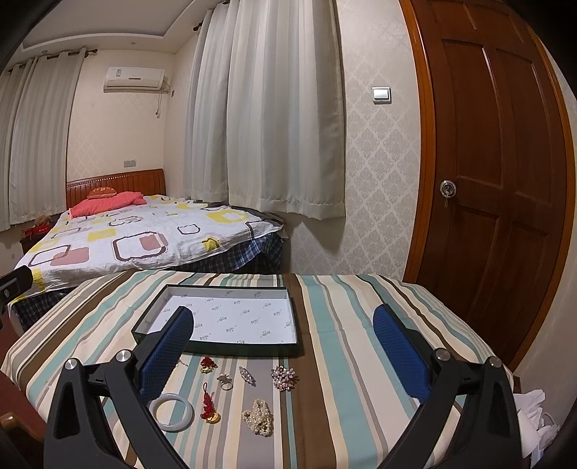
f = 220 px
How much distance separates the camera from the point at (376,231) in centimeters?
94.1

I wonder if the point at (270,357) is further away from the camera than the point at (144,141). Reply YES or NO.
NO

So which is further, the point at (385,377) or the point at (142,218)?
point at (142,218)

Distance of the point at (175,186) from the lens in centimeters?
240.7

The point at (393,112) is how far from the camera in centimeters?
73.6

